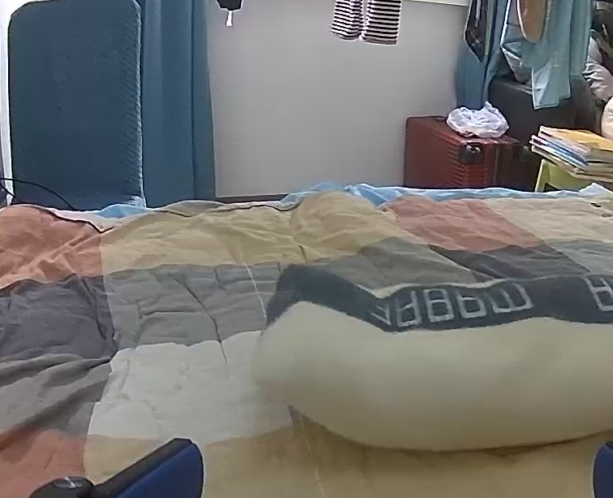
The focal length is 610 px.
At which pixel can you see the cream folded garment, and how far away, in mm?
[515,379], 427 mm

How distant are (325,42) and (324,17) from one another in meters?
0.107

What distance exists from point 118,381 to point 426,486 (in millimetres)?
320

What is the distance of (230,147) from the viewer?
2493 mm

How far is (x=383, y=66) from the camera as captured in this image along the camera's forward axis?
2.515 metres

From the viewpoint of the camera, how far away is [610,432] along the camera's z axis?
0.456 metres

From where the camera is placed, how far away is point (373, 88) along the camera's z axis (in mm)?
2543

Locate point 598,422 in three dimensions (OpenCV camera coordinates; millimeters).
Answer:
(232, 137, 433)

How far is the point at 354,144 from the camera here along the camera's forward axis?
261.2cm

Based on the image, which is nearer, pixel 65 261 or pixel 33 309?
pixel 33 309

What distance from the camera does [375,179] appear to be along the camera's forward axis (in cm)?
269.1

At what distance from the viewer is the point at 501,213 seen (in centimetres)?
94.3

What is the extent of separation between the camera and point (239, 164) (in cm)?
252.8

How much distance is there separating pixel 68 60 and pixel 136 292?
3.241 ft

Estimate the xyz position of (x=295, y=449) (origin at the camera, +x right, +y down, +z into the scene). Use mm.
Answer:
(-12, 157, 462)

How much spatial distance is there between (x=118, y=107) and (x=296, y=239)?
879 mm

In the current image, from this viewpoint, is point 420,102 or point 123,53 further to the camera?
point 420,102

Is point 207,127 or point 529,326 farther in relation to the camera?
point 207,127
